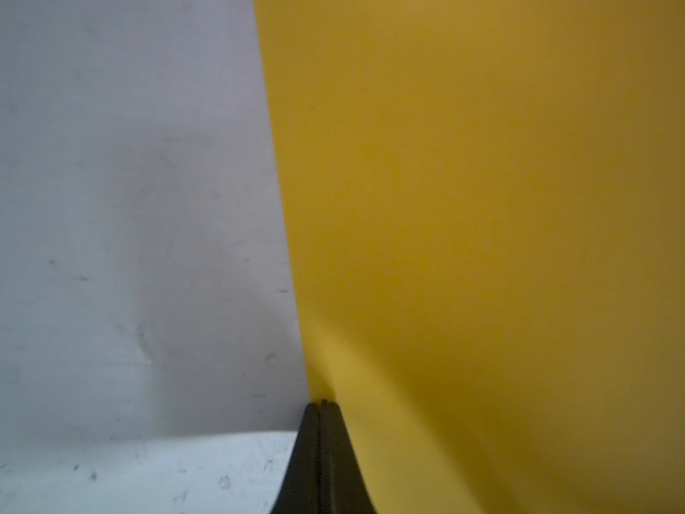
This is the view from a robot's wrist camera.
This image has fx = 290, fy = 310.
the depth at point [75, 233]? 5.9 centimeters
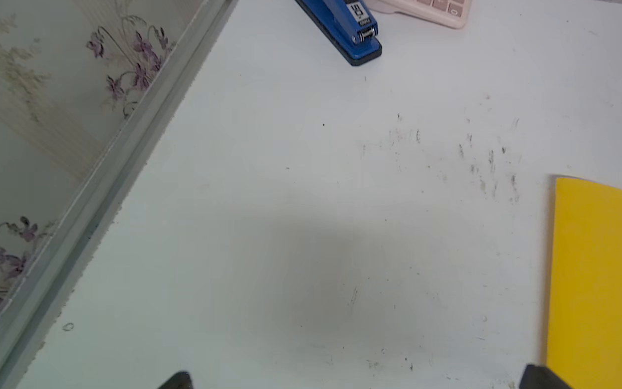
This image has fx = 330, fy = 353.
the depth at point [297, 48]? 34.1 centimeters
